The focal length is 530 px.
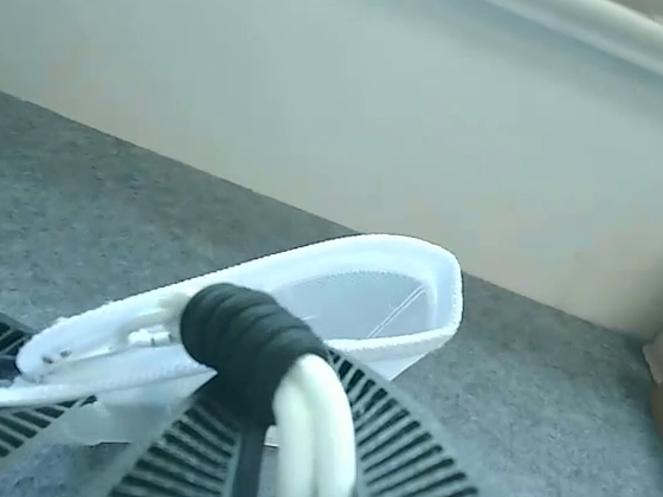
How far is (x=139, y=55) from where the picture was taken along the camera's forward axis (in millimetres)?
488

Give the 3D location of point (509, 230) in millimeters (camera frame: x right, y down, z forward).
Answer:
(175, -18, 520)

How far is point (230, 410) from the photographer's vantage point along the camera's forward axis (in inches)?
3.94

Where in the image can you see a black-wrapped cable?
(239, 339)

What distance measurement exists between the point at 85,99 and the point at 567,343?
51.5cm

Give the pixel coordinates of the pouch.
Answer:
(340,291)

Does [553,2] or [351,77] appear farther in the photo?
[351,77]

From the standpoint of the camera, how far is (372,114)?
18.98 inches

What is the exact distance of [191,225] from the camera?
463 mm

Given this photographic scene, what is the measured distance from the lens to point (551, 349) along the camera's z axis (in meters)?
0.49

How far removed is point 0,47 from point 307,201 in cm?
32.0

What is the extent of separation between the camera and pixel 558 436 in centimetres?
40.1

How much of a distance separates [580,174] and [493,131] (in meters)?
0.09

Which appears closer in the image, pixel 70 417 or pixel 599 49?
pixel 70 417

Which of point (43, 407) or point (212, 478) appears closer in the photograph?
point (212, 478)

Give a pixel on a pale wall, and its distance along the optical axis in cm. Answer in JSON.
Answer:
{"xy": [306, 108], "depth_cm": 48.9}

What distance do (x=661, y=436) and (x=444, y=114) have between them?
1.069 ft

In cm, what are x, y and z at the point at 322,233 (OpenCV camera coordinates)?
(-0.9, -1.4, 51.9)

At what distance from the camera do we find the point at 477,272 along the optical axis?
0.55 m

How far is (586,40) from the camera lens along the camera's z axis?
41.3 centimetres
